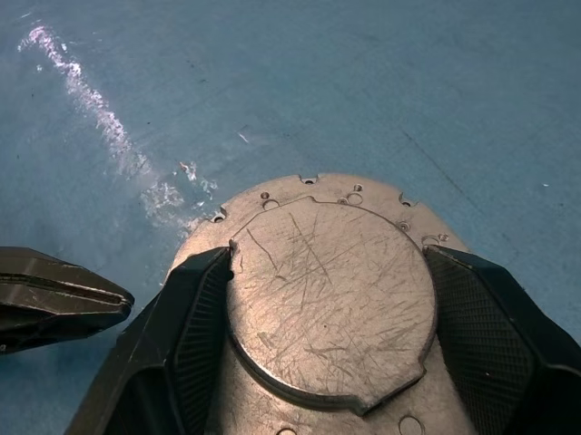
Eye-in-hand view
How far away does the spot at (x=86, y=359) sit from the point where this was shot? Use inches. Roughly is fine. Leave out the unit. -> 5
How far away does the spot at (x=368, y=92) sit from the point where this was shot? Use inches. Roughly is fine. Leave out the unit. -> 8
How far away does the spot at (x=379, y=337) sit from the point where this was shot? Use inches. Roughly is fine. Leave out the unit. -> 3
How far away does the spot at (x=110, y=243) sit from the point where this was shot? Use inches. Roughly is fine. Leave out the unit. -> 7
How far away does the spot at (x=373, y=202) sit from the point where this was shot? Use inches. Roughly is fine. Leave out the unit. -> 4
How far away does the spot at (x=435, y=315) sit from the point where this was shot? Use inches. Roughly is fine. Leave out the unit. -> 3
